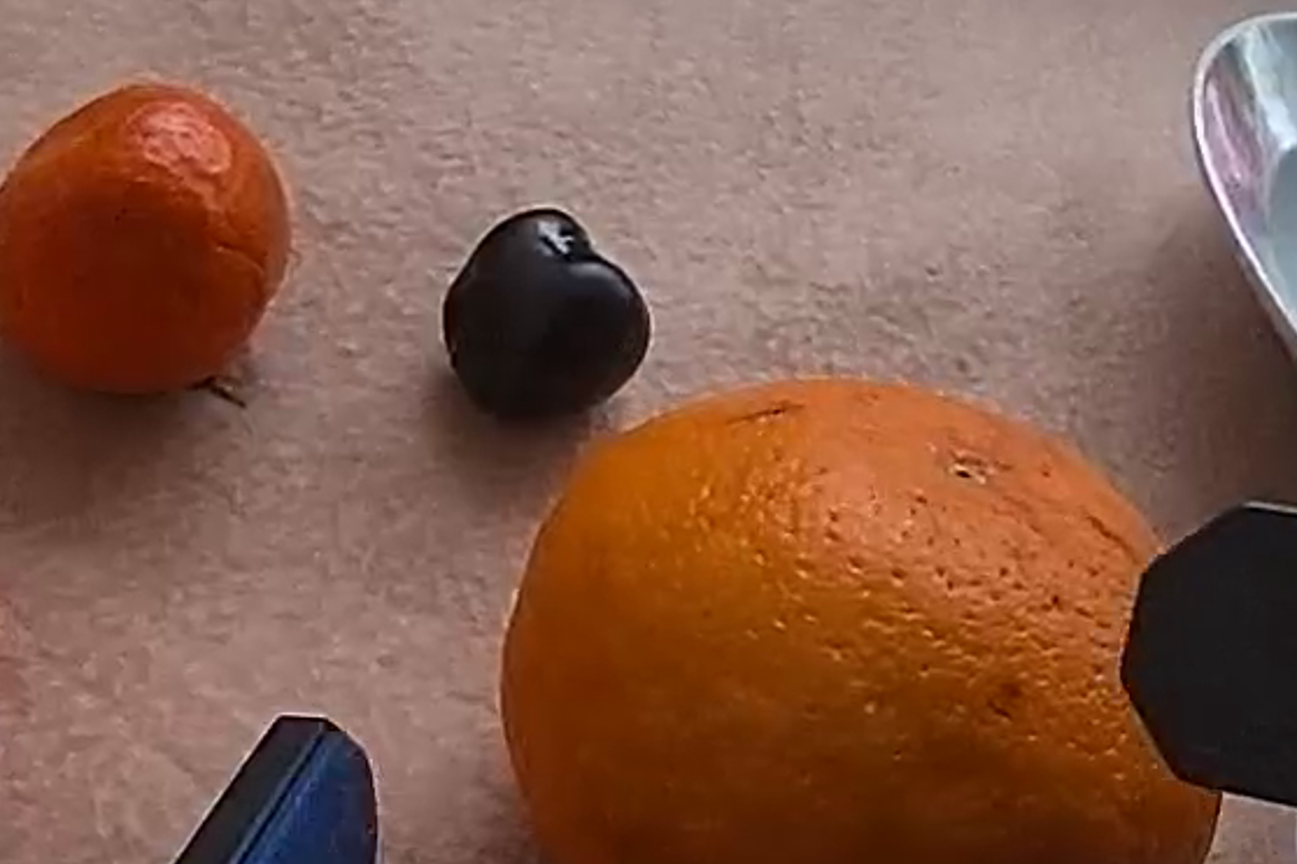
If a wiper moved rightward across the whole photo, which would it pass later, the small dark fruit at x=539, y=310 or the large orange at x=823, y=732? the large orange
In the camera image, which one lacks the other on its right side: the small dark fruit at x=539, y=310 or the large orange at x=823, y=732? the large orange
